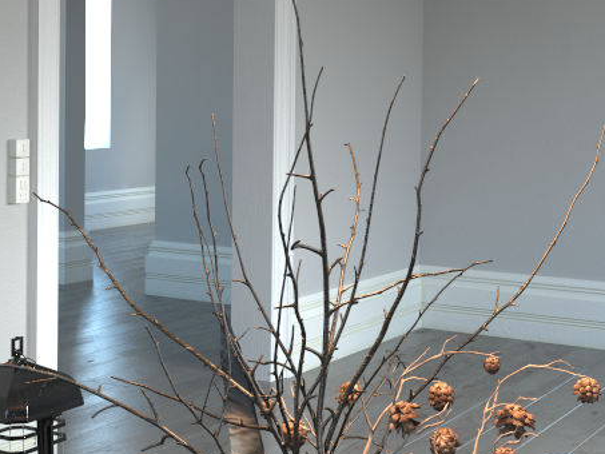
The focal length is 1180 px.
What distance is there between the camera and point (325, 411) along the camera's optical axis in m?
5.05

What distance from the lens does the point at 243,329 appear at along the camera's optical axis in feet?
18.4

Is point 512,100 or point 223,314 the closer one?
point 223,314

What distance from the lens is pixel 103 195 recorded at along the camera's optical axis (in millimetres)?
11458

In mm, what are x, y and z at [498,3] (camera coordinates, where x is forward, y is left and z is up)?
(6414, -1082, 1233)

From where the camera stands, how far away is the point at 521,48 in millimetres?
6371

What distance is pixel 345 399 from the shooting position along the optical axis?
1.38m

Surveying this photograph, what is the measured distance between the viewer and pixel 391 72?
21.0 ft

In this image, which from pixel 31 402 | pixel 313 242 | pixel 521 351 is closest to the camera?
pixel 31 402

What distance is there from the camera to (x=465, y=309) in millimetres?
6656

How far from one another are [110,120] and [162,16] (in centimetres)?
396

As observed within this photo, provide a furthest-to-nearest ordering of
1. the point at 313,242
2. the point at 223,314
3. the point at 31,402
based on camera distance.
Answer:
the point at 313,242
the point at 31,402
the point at 223,314

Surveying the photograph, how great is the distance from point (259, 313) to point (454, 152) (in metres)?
1.72

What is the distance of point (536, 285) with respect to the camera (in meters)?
6.44

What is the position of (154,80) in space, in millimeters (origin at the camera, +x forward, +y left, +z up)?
(11997, 1492, 1480)

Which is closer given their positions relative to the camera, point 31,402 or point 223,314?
point 223,314

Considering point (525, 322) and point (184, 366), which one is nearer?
point (184, 366)

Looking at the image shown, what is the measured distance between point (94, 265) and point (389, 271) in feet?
10.9

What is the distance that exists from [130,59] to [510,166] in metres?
6.06

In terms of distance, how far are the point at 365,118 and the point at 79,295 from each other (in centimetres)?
261

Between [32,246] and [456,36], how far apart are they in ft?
10.5

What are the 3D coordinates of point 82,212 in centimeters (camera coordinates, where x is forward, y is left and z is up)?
(838, 153, 10)

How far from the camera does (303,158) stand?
18.7ft
